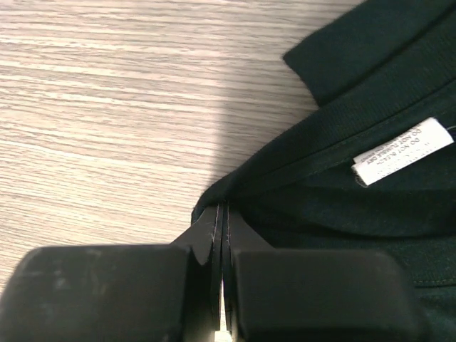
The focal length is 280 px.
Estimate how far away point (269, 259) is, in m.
0.04
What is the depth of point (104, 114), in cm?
14.4
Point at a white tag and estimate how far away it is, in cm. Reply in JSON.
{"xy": [402, 151], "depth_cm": 11.7}
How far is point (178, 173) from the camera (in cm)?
15.0
